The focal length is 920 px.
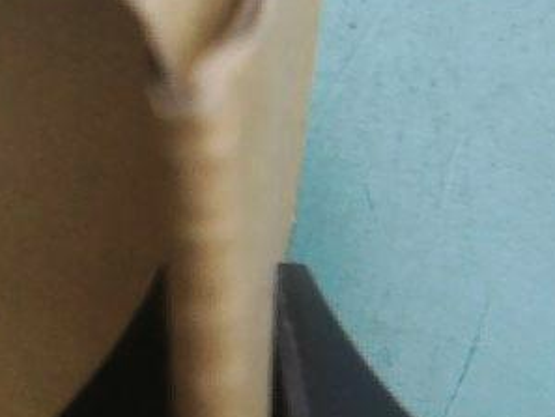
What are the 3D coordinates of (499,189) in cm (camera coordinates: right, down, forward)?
(7.1, -0.6, 30.4)

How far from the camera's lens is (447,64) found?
0.302 m

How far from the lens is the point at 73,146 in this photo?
0.481 feet

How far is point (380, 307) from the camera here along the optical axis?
30.4cm

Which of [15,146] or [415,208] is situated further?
[415,208]

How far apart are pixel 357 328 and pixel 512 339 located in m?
0.049

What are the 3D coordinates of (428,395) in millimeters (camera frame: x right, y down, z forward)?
(47, 58, 305)

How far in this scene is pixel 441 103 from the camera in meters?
0.302

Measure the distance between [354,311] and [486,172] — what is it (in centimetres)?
6.2

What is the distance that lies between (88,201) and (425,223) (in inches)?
6.79

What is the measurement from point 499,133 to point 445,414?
90 millimetres

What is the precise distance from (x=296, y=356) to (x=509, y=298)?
0.221 metres

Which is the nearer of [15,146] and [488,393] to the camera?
[15,146]

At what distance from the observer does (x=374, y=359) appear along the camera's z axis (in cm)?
30.4

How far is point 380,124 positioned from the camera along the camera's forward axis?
302 mm

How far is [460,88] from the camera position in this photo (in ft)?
0.991

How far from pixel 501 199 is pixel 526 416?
0.221 ft

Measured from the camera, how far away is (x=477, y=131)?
30.3cm

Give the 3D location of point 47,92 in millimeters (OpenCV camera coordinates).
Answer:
(-36, -18, 143)

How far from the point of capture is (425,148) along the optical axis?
0.993ft
